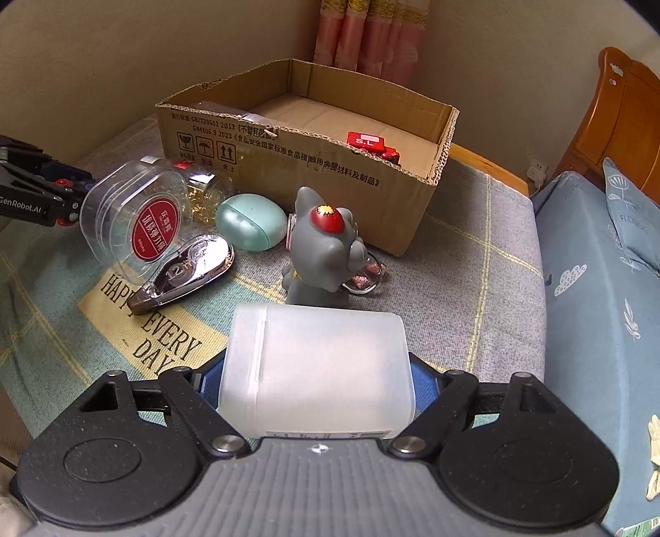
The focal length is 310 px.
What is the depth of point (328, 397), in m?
0.104
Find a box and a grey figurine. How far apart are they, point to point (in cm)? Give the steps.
Box: at (312, 105), depth ~ 38.5 cm
Grey figurine: at (328, 252), depth ~ 15.2 cm
Difference in the image plane ~ 23.8 cm
Depth difference = 38.5 - 15.2 = 23.3 cm
Straight-line distance = sqrt(difference in the image plane**2 + depth difference**2) = sqrt(23.8**2 + 23.3**2) = 33.3 cm
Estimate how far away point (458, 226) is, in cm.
28.6
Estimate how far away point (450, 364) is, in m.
0.194
